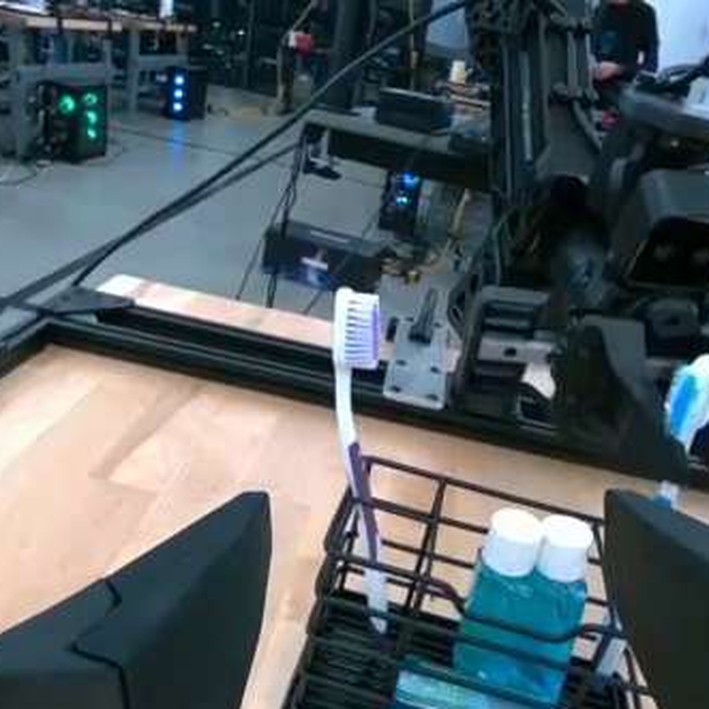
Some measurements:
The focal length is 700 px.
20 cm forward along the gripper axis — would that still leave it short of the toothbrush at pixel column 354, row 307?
nope

